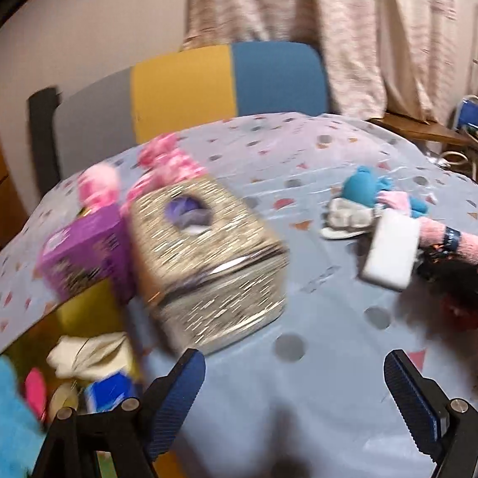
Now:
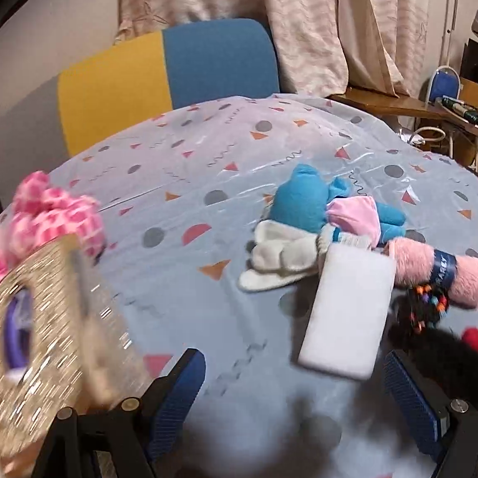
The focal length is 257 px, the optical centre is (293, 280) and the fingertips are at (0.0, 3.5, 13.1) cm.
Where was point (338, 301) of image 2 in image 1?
[387, 239]
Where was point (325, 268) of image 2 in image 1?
[379, 223]
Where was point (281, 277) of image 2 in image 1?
[348, 233]
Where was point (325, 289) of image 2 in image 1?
[380, 233]
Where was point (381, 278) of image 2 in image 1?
[412, 230]
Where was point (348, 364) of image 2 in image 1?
[393, 276]
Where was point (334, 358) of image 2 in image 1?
[384, 272]
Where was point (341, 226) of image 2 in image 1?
[386, 205]
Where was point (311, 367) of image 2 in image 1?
[369, 279]
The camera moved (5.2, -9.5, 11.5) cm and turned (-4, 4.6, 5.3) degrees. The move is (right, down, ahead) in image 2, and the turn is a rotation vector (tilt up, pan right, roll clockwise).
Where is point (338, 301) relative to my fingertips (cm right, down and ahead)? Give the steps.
Same point in image 1: (387, 239)
Lens distortion: small
Without the rotation = (387, 239) rotated by (4, -4.6, -5.3) degrees = (361, 214)
Shift in y = 214 − 301 = -87 px
Pixels from centre = 214 − 280 = -66 px
Depth = (focal length × move down − pixels from centre × move ahead) / shift = (257 × (-9.5) − (-66) × 11.5) / (-87) = (-2441.5 − (-759)) / (-87) = -1682.5 / (-87) = 19.3 cm
Right of the camera = (x − centre x) × depth / focal length = (338 − 293) × 19.3 / 257 = 3.4 cm
Down from the camera = (y − centre y) × depth / focal length = (301 − 280) × 19.3 / 257 = 1.6 cm
From the fingertips = (right, down, depth) − fingertips = (3.4, 1.6, 19.3) − (0.0, 3.5, 13.1) = (3.4, -1.9, 6.2) cm
Would closing now pinch that exact spot? no
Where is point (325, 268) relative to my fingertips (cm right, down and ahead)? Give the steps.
Same point in image 1: (379, 223)
Lens distortion: too large to triangulate
Depth by eye ≈ 19.6 cm
Right of the camera = (x − centre x) × depth / focal length = (325 − 293) × 19.6 / 257 = 2.4 cm
Down from the camera = (y − centre y) × depth / focal length = (268 − 280) × 19.6 / 257 = -0.9 cm
From the fingertips = (right, down, depth) − fingertips = (2.4, -0.9, 19.6) − (0.0, 3.5, 13.1) = (2.4, -4.4, 6.5) cm
Would closing now pinch that exact spot? no
